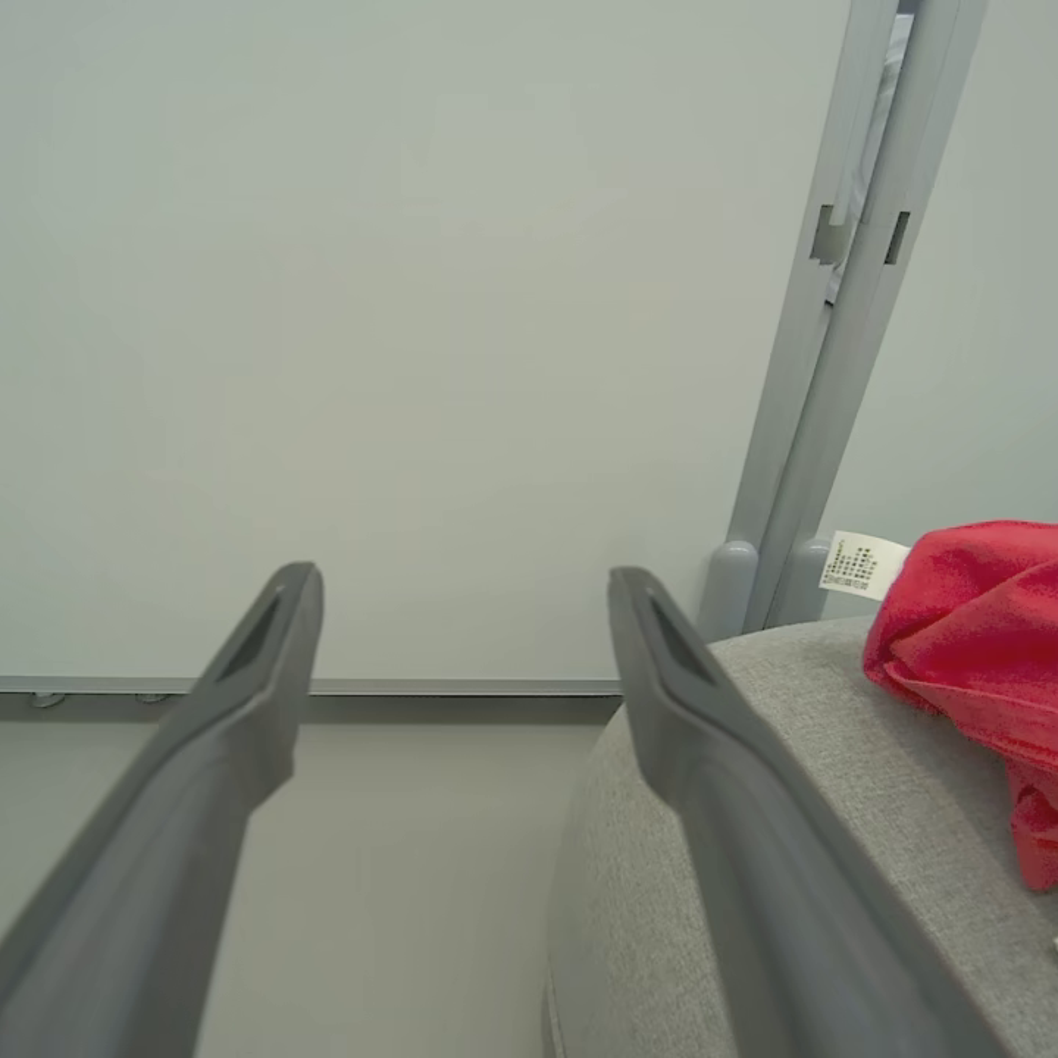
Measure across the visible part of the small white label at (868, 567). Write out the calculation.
Actual span: about 3.0 cm
Edges: (826, 557), (897, 575)
Apparent span = sqrt((897 - 826)^2 + (575 - 557)^2) = 73 px
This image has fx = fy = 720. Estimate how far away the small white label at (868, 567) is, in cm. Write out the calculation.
Distance = focal length * actual span / apparent span = 720 * 3.0 / 73 = 29.6 cm
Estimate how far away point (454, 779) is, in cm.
68.7
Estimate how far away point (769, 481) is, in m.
0.590
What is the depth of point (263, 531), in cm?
60.9
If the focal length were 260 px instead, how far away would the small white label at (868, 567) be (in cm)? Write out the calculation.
Distance = focal length * actual span / apparent span = 260 * 3.0 / 73 = 10.7 cm
